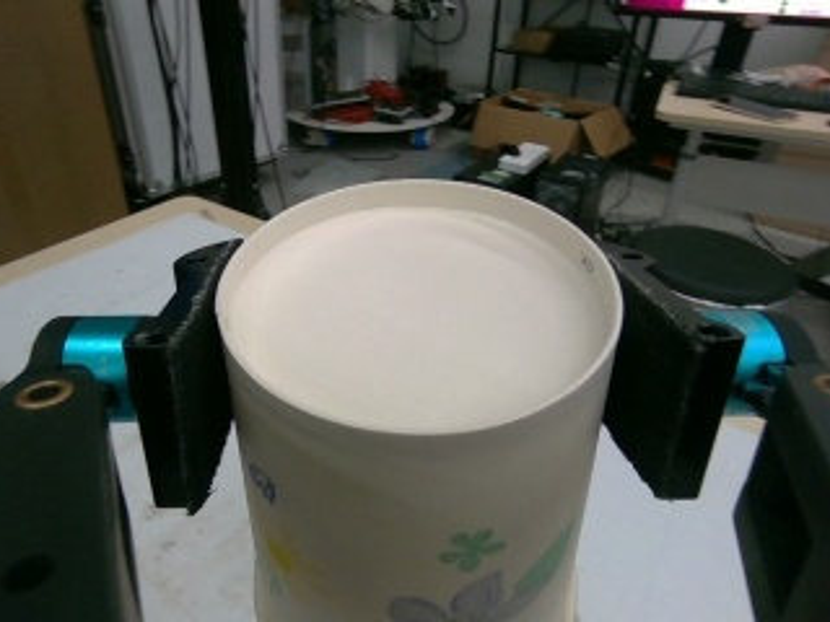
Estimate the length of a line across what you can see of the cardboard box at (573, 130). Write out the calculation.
Physical size: about 75.1 cm
Endpoints: (478, 114), (631, 141)
Size in the image = sqrt((631 - 478)^2 + (141 - 114)^2) = 155 px
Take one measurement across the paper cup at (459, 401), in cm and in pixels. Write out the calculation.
Physical size: about 4.9 cm
Endpoints: (234, 401), (603, 401)
Size in the image = 603 - 234 = 369 px
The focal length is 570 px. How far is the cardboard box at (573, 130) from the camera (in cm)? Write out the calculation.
Depth = focal length * physical size / size in the image = 570 * 75.1 / 155 = 276.2 cm
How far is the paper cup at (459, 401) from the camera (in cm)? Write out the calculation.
Depth = focal length * physical size / size in the image = 570 * 4.9 / 369 = 7.6 cm
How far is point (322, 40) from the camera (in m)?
3.058
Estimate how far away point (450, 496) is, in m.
0.070
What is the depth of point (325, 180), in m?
2.681
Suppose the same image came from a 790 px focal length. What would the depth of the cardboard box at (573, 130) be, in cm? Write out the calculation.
Depth = focal length * physical size / size in the image = 790 * 75.1 / 155 = 382.8 cm
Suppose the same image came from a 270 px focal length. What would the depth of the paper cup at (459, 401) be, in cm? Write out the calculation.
Depth = focal length * physical size / size in the image = 270 * 4.9 / 369 = 3.6 cm
